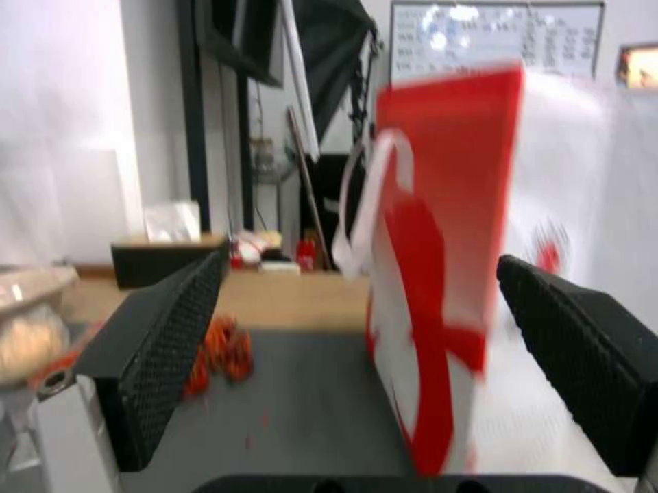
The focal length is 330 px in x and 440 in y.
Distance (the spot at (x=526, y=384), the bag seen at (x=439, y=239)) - 0.10 m
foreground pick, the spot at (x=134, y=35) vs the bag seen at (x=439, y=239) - The bag seen at (x=439, y=239)
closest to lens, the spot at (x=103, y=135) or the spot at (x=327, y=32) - The spot at (x=103, y=135)
